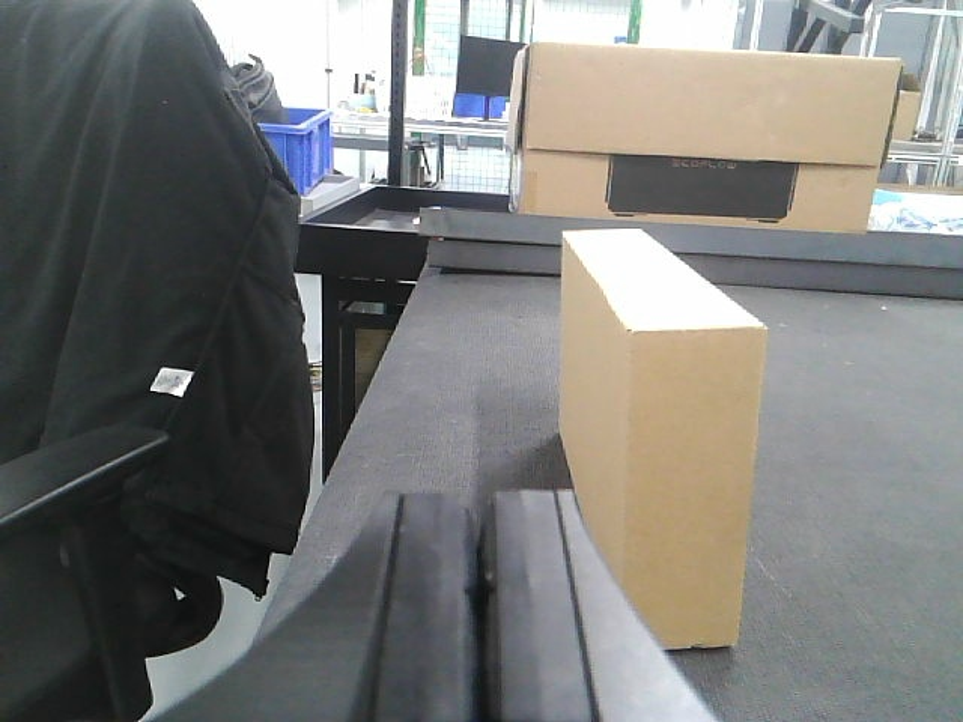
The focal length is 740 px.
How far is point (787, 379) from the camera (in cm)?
66.7
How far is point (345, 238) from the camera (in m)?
1.429
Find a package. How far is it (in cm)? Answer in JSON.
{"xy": [683, 136], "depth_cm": 95.5}
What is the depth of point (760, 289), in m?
0.976
